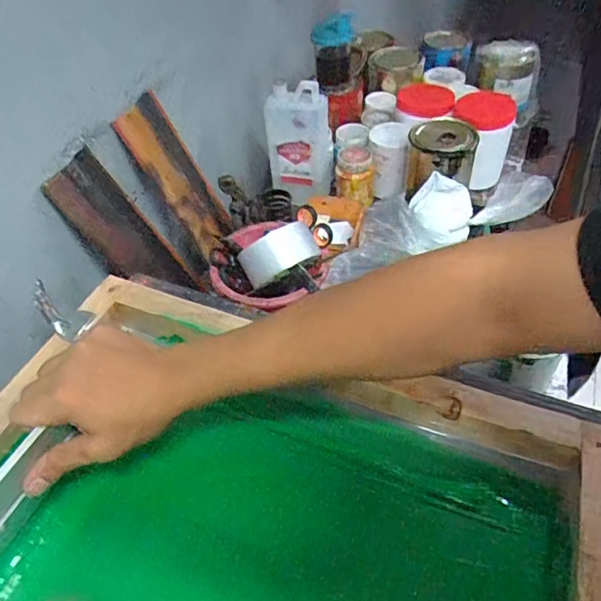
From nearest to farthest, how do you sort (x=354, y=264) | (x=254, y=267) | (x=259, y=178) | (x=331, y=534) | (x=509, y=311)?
(x=509, y=311), (x=331, y=534), (x=254, y=267), (x=354, y=264), (x=259, y=178)

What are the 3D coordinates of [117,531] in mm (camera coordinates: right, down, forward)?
(-146, 185, 413)

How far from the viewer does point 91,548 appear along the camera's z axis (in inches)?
15.86

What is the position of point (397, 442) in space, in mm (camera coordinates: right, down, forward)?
(85, 124, 453)

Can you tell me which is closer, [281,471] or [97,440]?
[97,440]

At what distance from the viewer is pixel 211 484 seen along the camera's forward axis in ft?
1.45

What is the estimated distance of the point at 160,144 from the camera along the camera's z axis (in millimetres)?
723

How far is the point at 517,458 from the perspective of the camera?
44.2 cm

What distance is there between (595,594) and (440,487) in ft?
0.40

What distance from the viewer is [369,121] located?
0.95 m

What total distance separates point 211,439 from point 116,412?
10.6 cm

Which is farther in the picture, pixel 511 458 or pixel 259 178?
pixel 259 178

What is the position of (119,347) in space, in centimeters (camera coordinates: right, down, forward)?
(-14.0, 3.6, 39.7)

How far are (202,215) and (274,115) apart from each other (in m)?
0.20

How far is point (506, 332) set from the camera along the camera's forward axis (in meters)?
0.29

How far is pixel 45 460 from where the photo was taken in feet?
1.24

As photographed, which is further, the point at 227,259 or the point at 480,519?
the point at 227,259

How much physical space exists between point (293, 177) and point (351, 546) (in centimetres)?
63.3

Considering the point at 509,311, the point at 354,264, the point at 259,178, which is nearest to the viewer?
the point at 509,311

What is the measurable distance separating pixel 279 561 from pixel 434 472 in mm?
145

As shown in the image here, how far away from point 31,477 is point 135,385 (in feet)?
0.32

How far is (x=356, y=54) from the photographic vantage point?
0.93 m

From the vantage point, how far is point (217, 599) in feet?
1.28
